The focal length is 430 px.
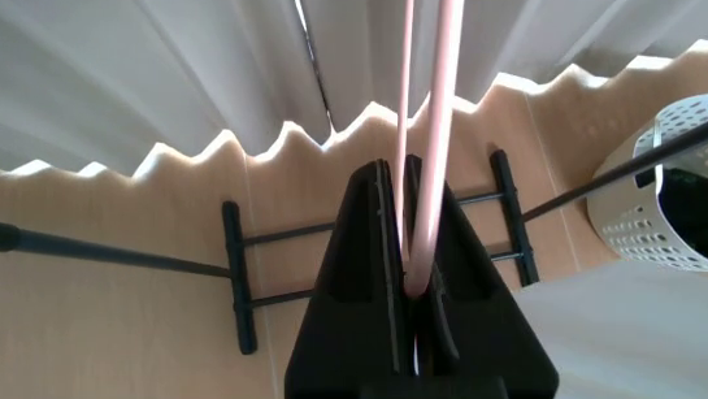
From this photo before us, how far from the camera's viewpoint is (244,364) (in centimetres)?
107.4

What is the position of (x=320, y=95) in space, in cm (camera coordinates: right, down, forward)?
(-8.0, -24.6, 98.9)

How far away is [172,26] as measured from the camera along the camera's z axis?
2.242 ft

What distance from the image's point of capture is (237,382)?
1.06m

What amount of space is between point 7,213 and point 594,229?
1.62m

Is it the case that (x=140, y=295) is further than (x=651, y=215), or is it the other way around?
(x=140, y=295)

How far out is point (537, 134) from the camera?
114.8cm

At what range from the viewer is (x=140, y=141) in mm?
1032

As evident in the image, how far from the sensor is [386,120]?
121.6 centimetres

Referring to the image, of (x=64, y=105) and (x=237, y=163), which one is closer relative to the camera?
(x=64, y=105)

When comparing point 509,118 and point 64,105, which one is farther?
point 509,118

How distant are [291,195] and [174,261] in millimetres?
485

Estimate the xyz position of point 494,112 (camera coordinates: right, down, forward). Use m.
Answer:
(0.394, -0.247, 1.174)

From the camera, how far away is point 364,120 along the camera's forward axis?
1.20 metres

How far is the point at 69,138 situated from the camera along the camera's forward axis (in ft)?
3.11

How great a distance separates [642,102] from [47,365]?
5.727 ft

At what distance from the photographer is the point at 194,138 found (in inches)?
42.35

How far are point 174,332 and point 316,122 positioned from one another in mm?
659

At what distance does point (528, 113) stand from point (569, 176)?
0.21 metres

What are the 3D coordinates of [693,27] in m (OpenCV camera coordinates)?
(0.746, -0.378, 0.896)
